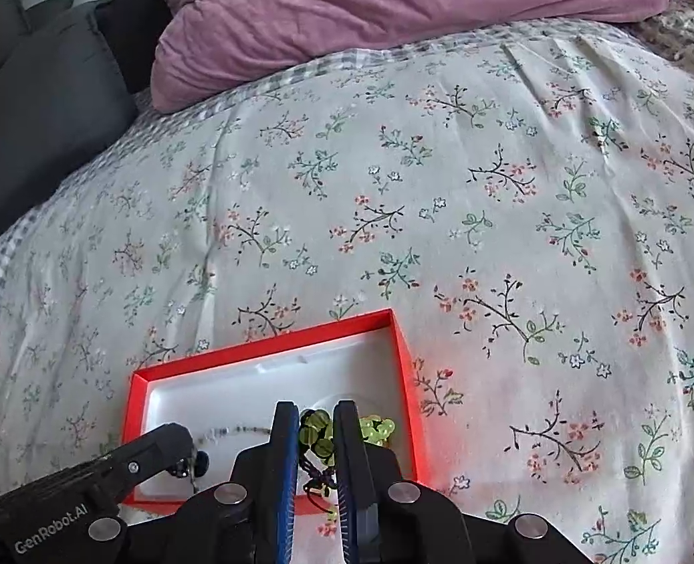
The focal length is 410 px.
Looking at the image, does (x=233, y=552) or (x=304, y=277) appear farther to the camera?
(x=304, y=277)

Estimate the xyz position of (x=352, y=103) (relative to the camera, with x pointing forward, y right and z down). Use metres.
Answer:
(0.373, 0.007, -0.173)

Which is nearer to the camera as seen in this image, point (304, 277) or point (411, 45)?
point (304, 277)

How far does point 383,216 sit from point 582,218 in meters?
0.150

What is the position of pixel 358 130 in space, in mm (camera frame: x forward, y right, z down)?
(351, 12, -135)

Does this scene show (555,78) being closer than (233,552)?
No

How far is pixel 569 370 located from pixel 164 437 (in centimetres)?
22.0

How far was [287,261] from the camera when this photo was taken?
1.074 ft

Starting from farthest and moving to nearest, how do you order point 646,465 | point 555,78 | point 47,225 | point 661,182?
point 47,225 > point 555,78 > point 661,182 > point 646,465

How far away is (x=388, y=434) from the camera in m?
0.187

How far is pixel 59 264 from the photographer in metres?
0.473

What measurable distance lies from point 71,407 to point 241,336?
0.660 feet

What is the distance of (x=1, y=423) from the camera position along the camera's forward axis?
36.1 cm

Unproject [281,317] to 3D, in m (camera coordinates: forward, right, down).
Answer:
(0.297, -0.048, 0.026)

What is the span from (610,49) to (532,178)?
20.7cm

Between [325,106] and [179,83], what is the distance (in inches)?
11.95

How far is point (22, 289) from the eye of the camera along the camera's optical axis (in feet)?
1.721

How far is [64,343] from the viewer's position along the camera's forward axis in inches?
15.91

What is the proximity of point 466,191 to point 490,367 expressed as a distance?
0.140 m

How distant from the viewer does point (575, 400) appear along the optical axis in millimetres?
198

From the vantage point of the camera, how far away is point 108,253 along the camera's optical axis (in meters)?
0.417

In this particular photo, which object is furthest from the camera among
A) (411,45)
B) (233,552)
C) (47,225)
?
(47,225)

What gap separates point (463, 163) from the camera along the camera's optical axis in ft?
1.021
